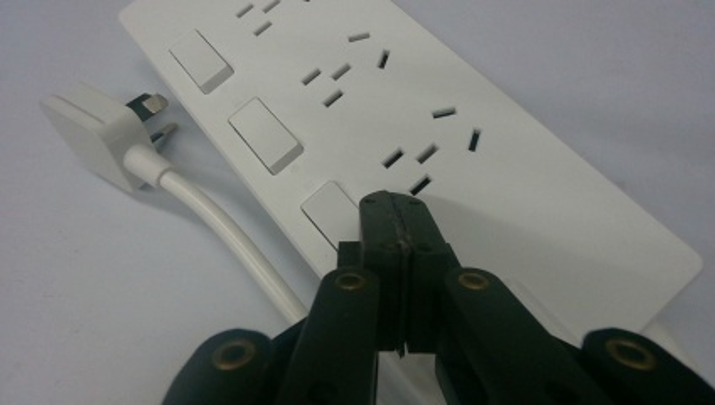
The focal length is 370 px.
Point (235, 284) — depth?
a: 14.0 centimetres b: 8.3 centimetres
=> a
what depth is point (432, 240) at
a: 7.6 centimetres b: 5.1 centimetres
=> a
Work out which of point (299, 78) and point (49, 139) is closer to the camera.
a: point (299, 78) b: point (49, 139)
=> a
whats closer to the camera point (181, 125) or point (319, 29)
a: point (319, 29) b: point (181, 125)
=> a
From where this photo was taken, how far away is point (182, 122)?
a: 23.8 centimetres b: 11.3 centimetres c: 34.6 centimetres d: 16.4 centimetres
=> d
